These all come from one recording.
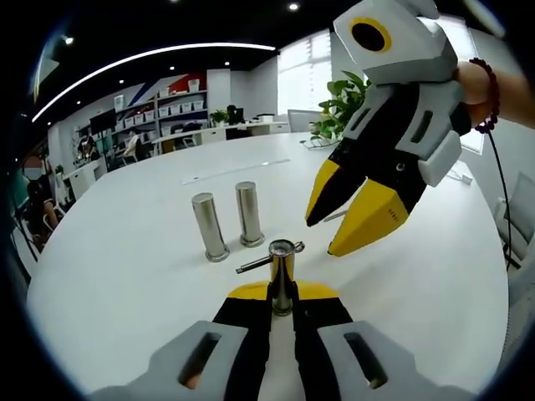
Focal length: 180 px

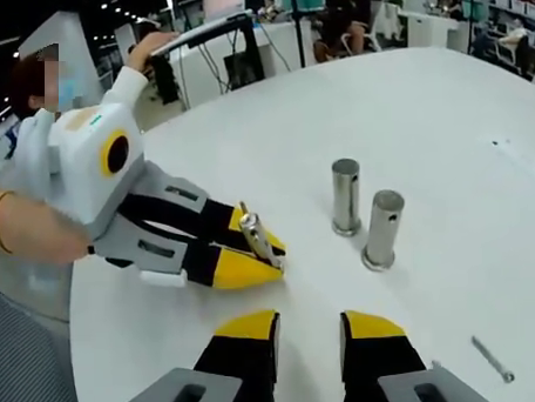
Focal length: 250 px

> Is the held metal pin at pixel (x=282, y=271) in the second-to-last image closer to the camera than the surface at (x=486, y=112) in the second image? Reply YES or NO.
YES
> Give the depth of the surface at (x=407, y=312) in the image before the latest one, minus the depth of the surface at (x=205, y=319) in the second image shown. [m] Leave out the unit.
-0.080
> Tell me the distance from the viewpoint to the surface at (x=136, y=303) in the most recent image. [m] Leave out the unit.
0.194
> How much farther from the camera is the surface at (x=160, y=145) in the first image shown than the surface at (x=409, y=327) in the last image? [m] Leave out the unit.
3.156
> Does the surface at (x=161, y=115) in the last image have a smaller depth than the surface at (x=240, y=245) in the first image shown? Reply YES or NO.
NO
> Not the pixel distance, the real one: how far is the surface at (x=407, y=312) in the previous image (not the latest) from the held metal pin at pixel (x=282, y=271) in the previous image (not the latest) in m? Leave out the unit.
0.115
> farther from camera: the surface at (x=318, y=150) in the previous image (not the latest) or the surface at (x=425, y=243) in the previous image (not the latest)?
surface at (x=318, y=150) in the previous image (not the latest)
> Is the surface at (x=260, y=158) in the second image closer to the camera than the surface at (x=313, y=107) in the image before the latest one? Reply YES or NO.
YES
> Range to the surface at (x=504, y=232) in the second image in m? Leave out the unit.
0.146
